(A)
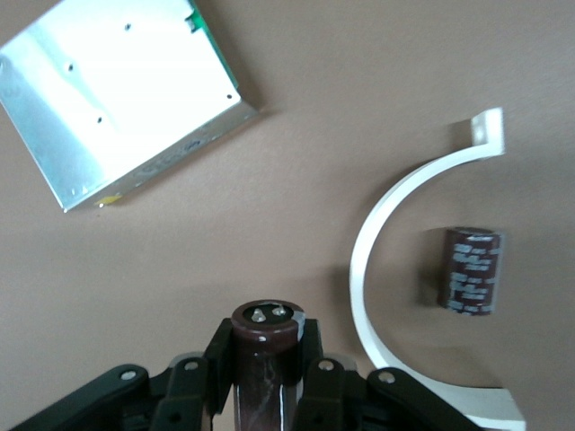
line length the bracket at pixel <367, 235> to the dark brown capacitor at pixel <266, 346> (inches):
3.7
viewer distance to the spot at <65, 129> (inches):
8.0
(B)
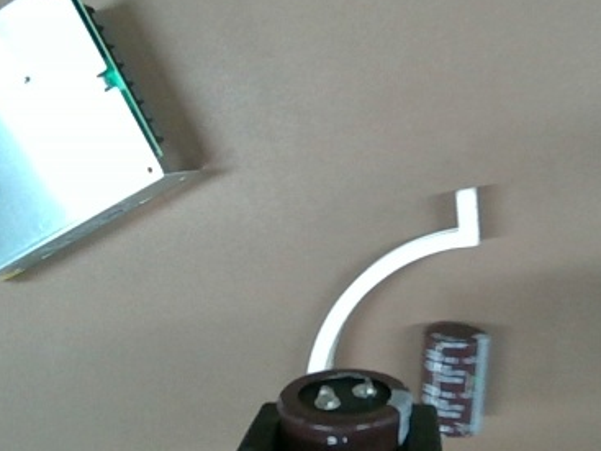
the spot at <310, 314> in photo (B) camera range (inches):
12.7
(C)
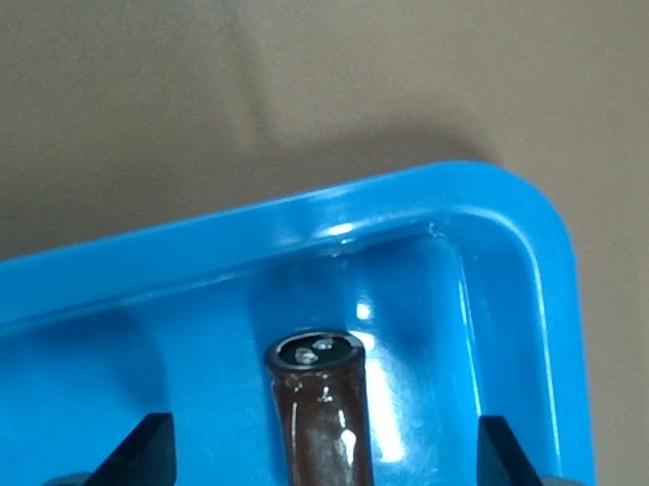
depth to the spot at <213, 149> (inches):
6.0
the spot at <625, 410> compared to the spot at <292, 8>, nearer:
spot at <292, 8>
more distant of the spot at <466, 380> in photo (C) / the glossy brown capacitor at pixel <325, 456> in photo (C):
spot at <466, 380> in photo (C)
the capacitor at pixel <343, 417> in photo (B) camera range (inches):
5.3
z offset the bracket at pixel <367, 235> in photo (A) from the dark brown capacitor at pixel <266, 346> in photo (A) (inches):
2.7
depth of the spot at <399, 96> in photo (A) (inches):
8.2
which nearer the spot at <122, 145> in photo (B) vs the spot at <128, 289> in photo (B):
spot at <122, 145> in photo (B)
